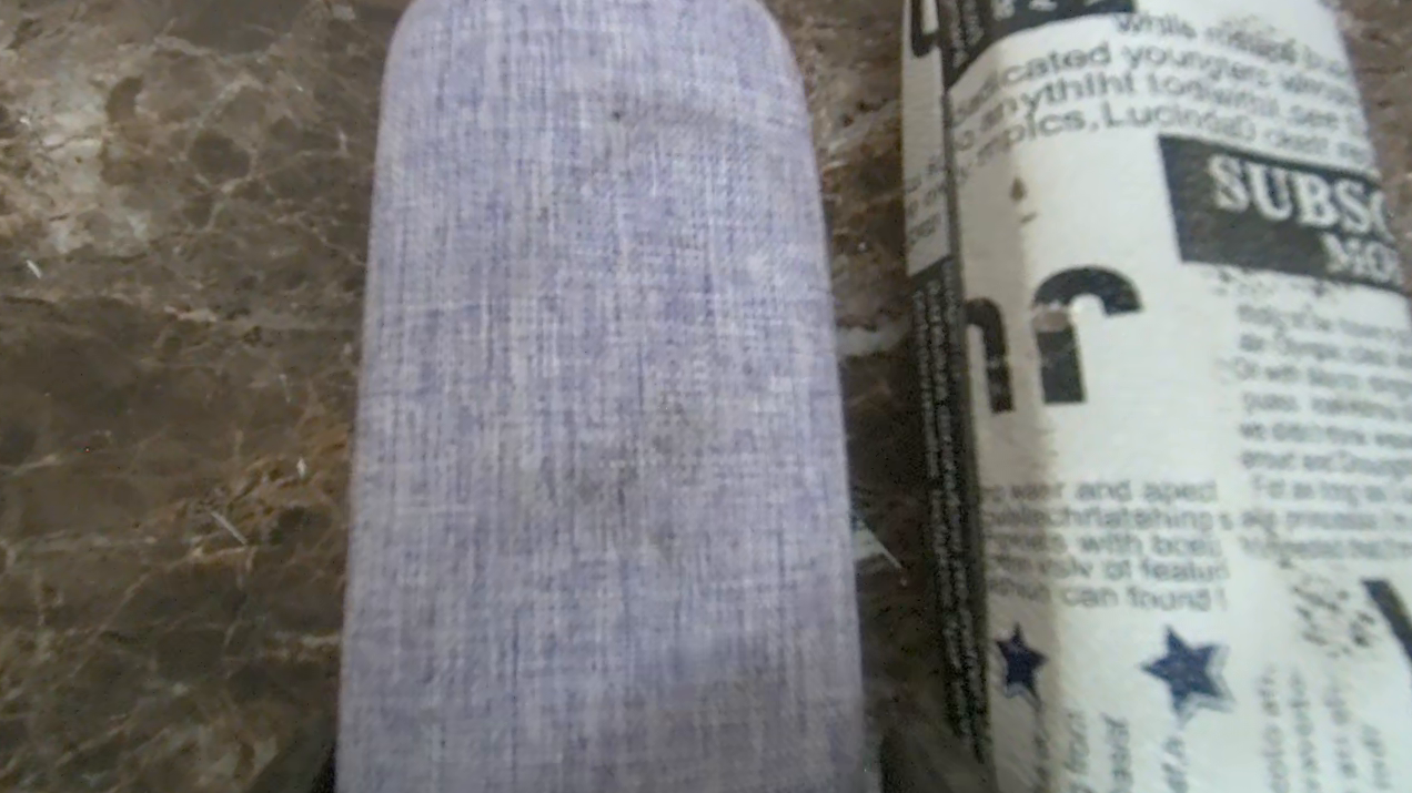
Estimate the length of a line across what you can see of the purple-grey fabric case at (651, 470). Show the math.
Physical span ≈ 5.8 cm
Opposite edges: (353, 470), (847, 470)
Span in pixels = 847 − 353 = 494 px
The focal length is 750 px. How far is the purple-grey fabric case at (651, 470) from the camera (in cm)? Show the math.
Depth = focal length × physical span ÷ span in pixels = 750 × 5.8 ÷ 494 = 8.8 cm
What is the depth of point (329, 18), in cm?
13.6
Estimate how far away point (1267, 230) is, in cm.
9.4
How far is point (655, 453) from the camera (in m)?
0.084
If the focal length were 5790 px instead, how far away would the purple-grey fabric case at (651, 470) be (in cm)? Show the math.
Depth = focal length × physical span ÷ span in pixels = 5790 × 5.8 ÷ 494 = 68.0 cm
